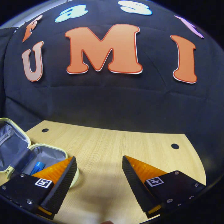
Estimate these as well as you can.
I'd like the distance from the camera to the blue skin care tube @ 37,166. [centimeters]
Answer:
The camera is 26.1 centimetres from the blue skin care tube @ 37,166.
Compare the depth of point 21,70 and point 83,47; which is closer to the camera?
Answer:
I'd say point 83,47.
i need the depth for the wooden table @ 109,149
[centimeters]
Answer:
Depth: 46.2 centimetres.
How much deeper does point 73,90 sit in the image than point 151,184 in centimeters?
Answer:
The gap is 43.6 centimetres.
